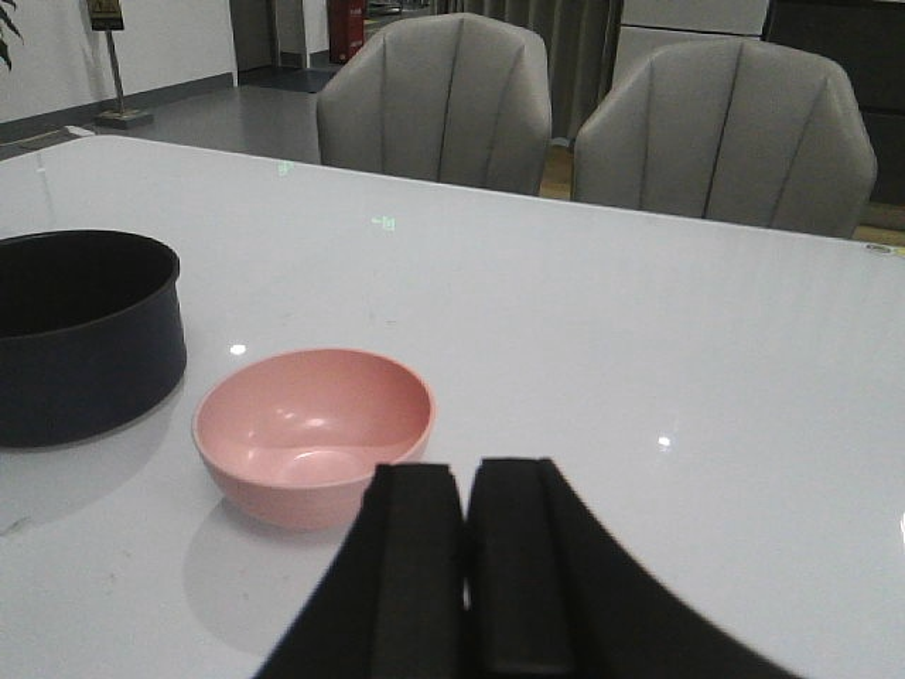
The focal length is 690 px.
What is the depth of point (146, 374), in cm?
47.0
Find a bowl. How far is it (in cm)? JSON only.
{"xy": [293, 432], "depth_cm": 43.8}
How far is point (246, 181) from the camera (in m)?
0.936
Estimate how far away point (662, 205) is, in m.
1.237
